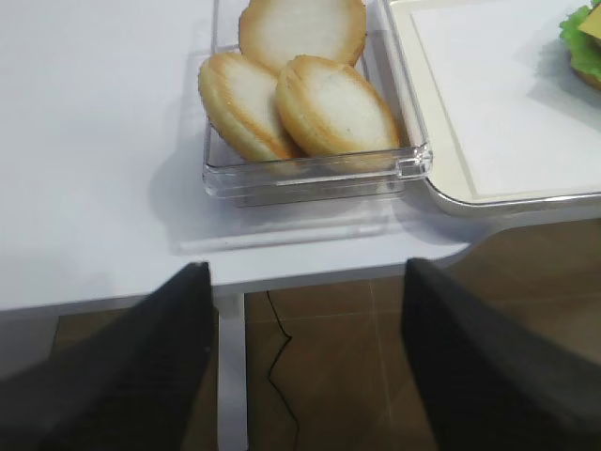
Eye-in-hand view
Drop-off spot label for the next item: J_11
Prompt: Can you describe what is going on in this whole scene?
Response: A clear container holding some buns sits on a white table, next to a pale tray lined with white. Something with green leafy edges is partly visible on the tray at the right. Two blurry dark gripper fingers show near the bottom, with a brownish floor below the table.

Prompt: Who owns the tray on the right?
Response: I can't tell from the photo.

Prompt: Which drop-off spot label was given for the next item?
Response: J_11

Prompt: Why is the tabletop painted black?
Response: It isn't black; it's white.

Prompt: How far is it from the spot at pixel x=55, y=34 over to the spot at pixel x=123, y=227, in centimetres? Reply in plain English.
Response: Around 25.3 centimeters.

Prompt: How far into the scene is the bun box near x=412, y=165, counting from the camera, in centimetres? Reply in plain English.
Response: Depth: 26.5 centimeters.

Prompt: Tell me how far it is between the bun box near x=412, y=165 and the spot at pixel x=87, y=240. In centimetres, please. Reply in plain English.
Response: My estimate is 20.9 centimeters.

